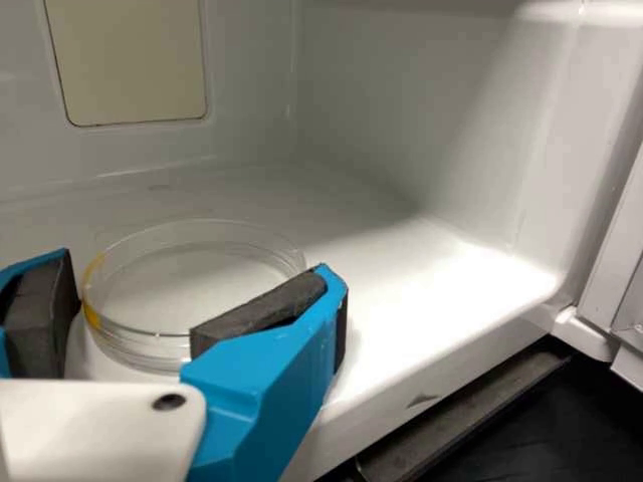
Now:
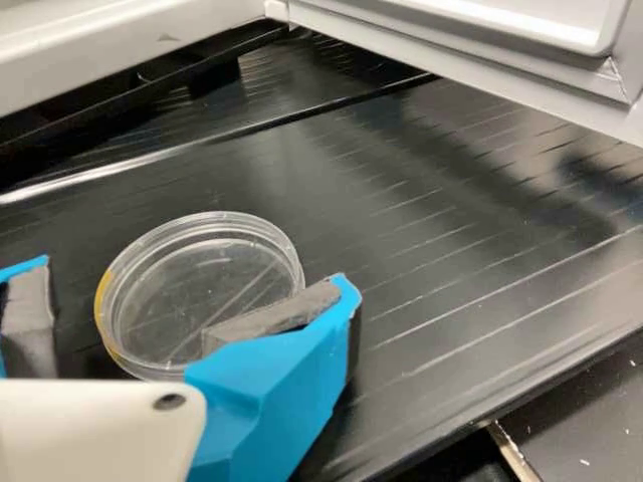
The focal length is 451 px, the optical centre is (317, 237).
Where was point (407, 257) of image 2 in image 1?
out of view
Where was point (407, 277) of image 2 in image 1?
out of view
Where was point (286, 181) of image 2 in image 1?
out of view
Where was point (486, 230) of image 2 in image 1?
out of view
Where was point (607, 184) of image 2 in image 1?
out of view
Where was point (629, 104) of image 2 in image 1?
out of view
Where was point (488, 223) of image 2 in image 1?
out of view
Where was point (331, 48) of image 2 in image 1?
out of view
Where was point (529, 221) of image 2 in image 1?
out of view
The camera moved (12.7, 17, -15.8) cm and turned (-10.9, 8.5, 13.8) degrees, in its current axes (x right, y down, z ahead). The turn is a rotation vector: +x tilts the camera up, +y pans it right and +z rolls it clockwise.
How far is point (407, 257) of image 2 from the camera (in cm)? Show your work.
Same point in image 1: out of view, so can't triangulate
Depth by eye ≈ 22.2 cm
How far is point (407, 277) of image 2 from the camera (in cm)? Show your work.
Same point in image 1: out of view, so can't triangulate
Depth by eye ≈ 21.2 cm
